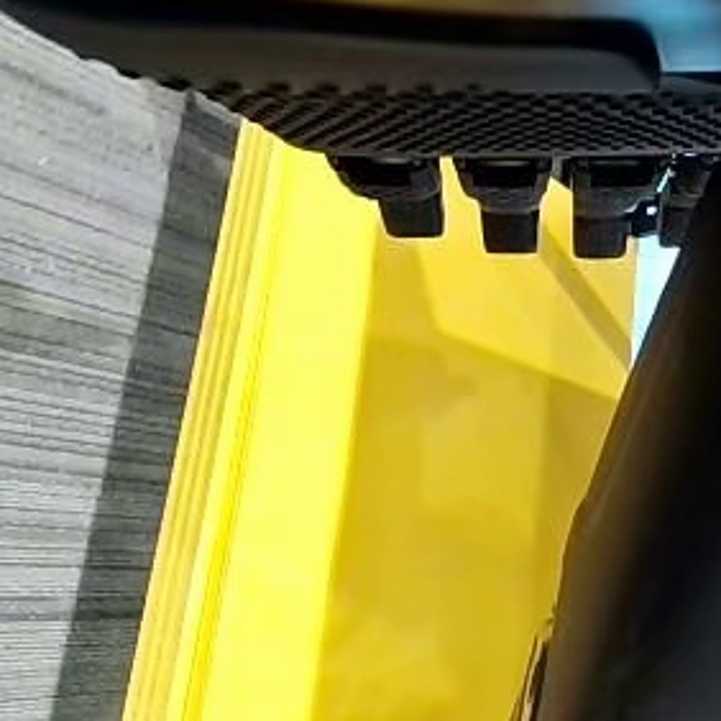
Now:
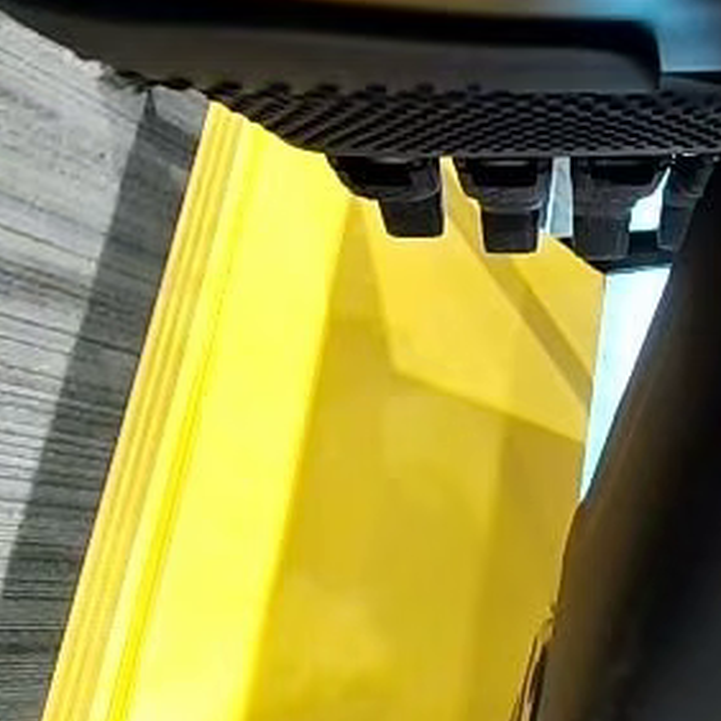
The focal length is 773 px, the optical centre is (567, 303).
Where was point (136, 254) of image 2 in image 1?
[188, 241]
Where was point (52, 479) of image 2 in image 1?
[124, 455]
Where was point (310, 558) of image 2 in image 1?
[370, 514]
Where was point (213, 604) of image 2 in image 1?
[282, 556]
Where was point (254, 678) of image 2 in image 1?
[324, 627]
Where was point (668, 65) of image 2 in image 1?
on the gripper
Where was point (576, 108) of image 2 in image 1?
on the gripper
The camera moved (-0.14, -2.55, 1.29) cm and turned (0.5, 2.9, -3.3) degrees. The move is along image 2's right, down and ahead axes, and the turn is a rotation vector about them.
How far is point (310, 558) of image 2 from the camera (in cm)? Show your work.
In image 1: (370, 514)
Lens distortion: small
With the camera's turn undone = (370, 514) rotated by (-0.5, -2.9, 3.3) degrees = (315, 511)
Shift in y = 511 - 558 = -47 px
Pixels from centre = 511 - 303 = 208 px
Depth = (focal length * move down - pixels from centre * move ahead) / shift = (773 * (-2.55) - 208 * 1.29) / (-47) = (-1971.15 - 268.32) / (-47) = -2239.47 / (-47) = 47.6 cm
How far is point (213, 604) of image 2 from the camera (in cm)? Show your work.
In image 1: (282, 556)
Lens distortion: small
With the camera's turn undone = (282, 556) rotated by (-0.5, -2.9, 3.3) degrees = (221, 550)
Shift in y = 550 - 604 = -54 px
Pixels from centre = 550 - 303 = 247 px
Depth = (focal length * move down - pixels from centre * move ahead) / shift = (773 * (-2.55) - 247 * 1.29) / (-54) = (-1971.15 - 318.63) / (-54) = -2289.78 / (-54) = 42.4 cm
